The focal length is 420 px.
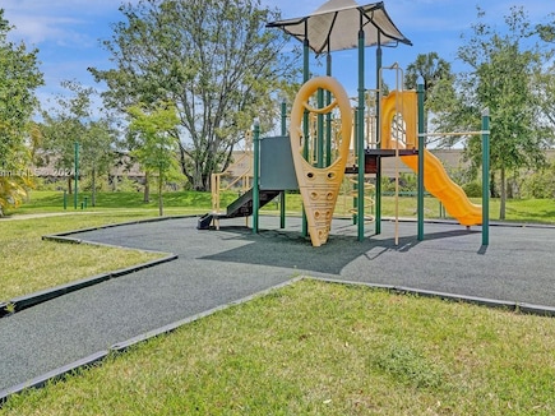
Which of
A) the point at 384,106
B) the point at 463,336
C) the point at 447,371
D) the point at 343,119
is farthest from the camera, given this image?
the point at 384,106

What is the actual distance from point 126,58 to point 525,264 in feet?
93.6

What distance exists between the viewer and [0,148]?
7620mm

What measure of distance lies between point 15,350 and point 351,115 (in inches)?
252

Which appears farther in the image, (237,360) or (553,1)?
(553,1)

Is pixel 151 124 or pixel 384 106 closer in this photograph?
pixel 384 106

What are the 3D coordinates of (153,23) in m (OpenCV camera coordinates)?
(-8.11, -12.29, 28.01)

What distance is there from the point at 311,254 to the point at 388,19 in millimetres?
5454

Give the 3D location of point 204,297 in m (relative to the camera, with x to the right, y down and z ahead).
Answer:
(-0.80, 1.00, 4.99)

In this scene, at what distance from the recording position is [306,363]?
3241 millimetres

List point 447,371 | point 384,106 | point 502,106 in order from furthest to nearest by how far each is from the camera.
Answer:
point 502,106
point 384,106
point 447,371

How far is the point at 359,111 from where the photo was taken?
828 cm

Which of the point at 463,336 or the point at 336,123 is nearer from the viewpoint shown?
the point at 463,336

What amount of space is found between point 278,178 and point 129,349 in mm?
6149

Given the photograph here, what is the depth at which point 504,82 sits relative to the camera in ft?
48.2

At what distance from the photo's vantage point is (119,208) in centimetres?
2338

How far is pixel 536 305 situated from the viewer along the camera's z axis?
13.8ft

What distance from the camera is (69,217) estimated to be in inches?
599

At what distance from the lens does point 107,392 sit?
118 inches

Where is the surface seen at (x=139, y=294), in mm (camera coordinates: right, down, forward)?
(-1577, 983, 5214)

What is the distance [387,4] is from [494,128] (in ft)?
25.4

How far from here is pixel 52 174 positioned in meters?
42.7

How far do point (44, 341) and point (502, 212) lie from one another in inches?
618
